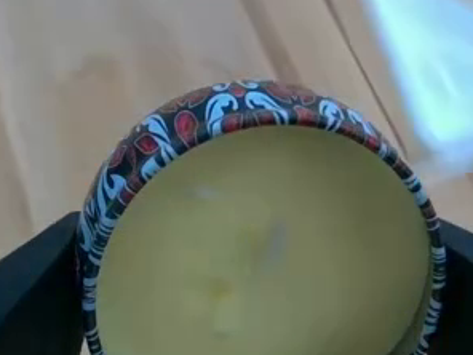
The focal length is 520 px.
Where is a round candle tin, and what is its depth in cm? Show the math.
Position in the image: (259, 263)
Opposite edges: (79, 261), (445, 261)
Span in the image = 445 - 79 = 366 px
Physical span: about 6.1 cm
Distance from the camera = focal length * physical span / span in the image = 520 * 6.1 / 366 = 8.7 cm
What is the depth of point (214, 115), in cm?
7.9
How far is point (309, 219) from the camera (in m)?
0.09
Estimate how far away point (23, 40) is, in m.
0.36
